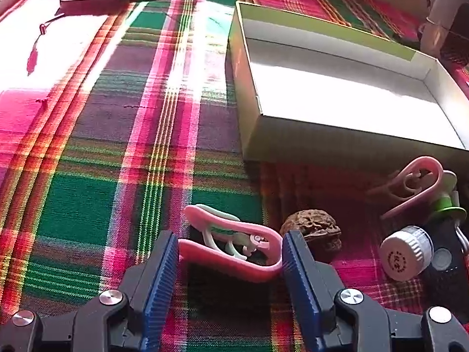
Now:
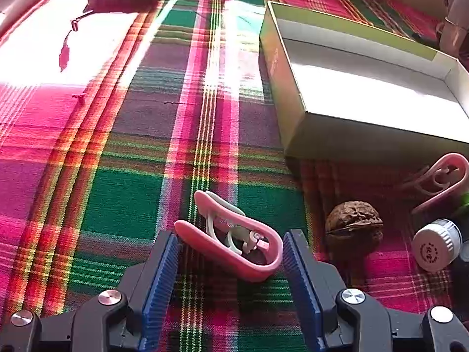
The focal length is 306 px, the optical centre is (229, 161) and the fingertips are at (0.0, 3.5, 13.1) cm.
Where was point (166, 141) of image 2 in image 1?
[123, 146]
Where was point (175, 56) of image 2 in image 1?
[140, 58]
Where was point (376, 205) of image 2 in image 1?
[336, 212]
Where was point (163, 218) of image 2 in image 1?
[115, 224]
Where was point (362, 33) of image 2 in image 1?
[337, 34]
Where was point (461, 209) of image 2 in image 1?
[434, 215]
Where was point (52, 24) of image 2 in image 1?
[25, 26]
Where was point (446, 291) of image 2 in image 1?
[418, 301]
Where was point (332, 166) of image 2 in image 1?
[294, 171]
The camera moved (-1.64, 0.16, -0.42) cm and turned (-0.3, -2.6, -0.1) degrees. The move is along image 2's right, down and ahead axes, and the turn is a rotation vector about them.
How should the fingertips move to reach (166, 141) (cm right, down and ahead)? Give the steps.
Match in image 1: (123, 146)
Lens distortion: too large to triangulate
Estimated depth ≈ 17.4 cm
Right of the camera = (x - centre x) * depth / focal length = (166 - 229) * 17.4 / 306 = -3.6 cm
Down from the camera = (y - centre y) * depth / focal length = (141 - 161) * 17.4 / 306 = -1.1 cm
Offset = (right, down, depth) - fingertips = (-3.6, -1.1, 17.4) - (0.0, 3.5, 13.1) = (-3.6, -4.6, 4.3) cm
Between the fingers? no
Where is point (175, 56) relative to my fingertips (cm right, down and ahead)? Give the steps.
Match in image 1: (140, 58)
Lens distortion: too large to triangulate
Estimated depth ≈ 22.9 cm
Right of the camera ≈ -4.3 cm
Down from the camera ≈ -8.4 cm
Offset = (right, down, depth) - fingertips = (-4.3, -8.4, 22.9) - (0.0, 3.5, 13.1) = (-4.3, -11.9, 9.8) cm
Between the fingers? no
